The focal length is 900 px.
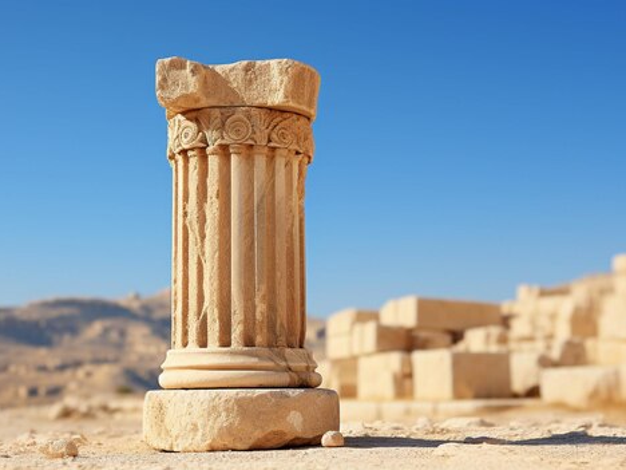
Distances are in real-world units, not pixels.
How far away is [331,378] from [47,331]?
54328 mm

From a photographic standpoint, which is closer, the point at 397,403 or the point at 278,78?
the point at 278,78

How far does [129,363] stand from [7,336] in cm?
1601

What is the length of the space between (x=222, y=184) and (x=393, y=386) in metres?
8.16

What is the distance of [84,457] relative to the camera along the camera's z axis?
5.70 meters

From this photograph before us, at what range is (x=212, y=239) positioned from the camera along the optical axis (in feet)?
21.6

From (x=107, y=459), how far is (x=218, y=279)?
63.1 inches

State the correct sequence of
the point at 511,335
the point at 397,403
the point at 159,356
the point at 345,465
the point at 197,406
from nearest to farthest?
the point at 345,465
the point at 197,406
the point at 397,403
the point at 511,335
the point at 159,356

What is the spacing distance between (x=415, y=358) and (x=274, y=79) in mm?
8102

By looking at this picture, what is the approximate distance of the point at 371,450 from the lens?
18.4ft

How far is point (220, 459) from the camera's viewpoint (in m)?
5.37

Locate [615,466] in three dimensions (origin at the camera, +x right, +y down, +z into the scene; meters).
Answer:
(1.63, 1.25, 4.88)

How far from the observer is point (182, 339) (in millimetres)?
6645

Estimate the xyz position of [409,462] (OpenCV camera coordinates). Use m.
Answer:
(0.54, 1.28, 5.07)

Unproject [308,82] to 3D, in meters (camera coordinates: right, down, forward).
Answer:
(-0.04, -1.15, 6.81)

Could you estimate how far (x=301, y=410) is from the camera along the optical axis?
6214 millimetres

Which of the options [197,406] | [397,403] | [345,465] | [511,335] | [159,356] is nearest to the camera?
[345,465]

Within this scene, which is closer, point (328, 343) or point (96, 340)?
point (328, 343)

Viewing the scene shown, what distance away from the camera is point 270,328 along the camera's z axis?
6541 mm

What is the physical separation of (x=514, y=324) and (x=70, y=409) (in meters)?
10.1

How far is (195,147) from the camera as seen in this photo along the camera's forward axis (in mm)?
6689

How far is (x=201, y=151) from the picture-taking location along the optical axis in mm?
6713

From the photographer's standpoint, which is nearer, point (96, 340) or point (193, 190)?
point (193, 190)
